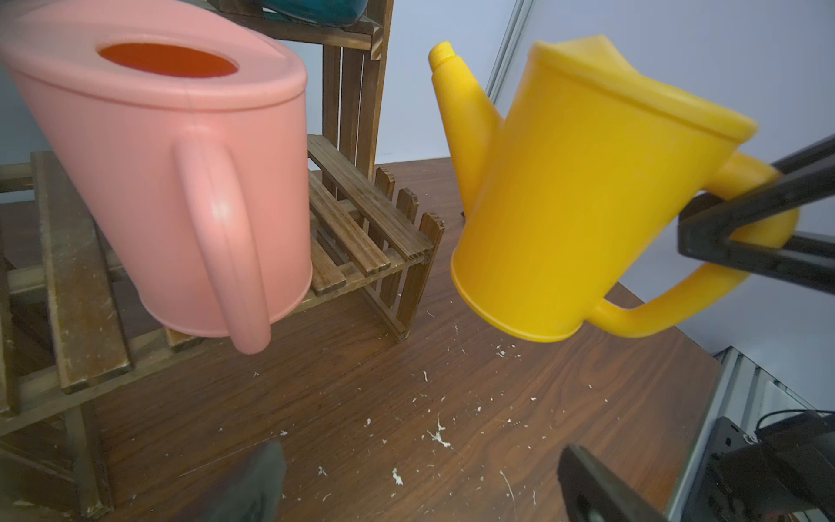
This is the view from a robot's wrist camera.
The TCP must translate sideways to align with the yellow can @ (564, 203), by 6.3 cm to the right.
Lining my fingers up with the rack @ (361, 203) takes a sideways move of 5.4 cm to the left.
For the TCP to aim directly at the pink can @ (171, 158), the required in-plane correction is 8.2 cm to the left and 7.9 cm up.
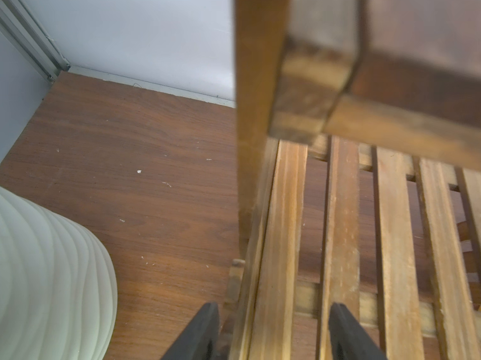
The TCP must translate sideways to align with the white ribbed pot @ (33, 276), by 13.2 cm to the left.
